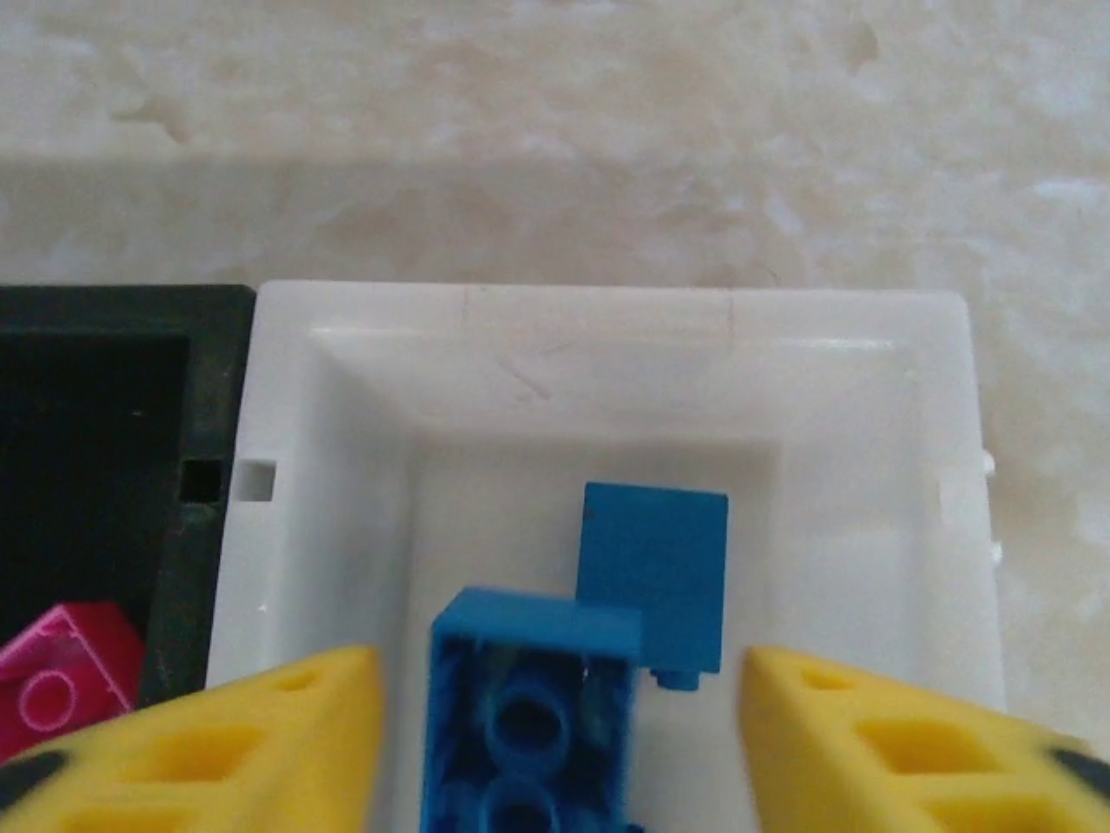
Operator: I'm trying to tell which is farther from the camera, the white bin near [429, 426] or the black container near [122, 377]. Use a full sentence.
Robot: Of the white bin near [429, 426] and the black container near [122, 377], the more remote from the camera is the white bin.
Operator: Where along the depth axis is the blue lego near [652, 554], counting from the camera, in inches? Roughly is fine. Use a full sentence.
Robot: The depth of the blue lego near [652, 554] is 6 in.
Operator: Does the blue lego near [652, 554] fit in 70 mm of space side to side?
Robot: Yes
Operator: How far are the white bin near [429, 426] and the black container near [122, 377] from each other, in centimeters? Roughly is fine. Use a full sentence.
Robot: The white bin near [429, 426] and the black container near [122, 377] are 7 cm apart.
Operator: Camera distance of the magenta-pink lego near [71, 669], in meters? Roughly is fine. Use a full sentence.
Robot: The magenta-pink lego near [71, 669] has a depth from the camera of 0.16 m.
